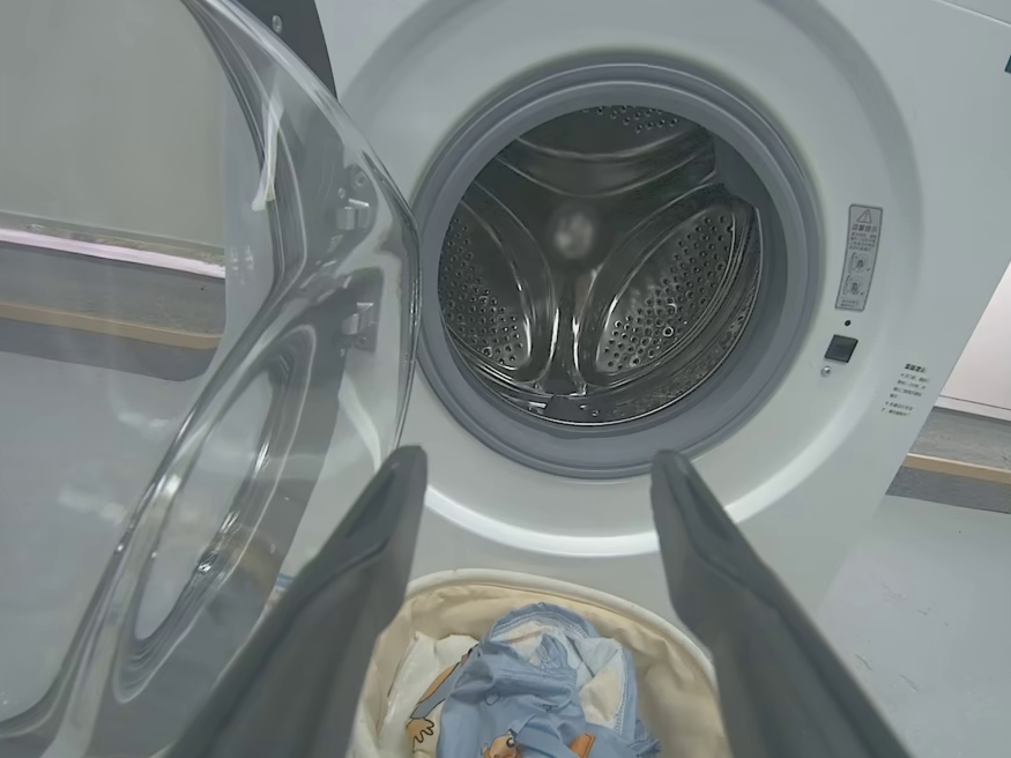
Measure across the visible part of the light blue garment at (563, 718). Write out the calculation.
True size ≈ 14.9 cm
Opposite edges: (443, 718), (637, 718)
Size in the image = 637 − 443 = 194 px
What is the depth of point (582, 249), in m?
0.798
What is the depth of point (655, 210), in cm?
76.7
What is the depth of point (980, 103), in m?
0.387
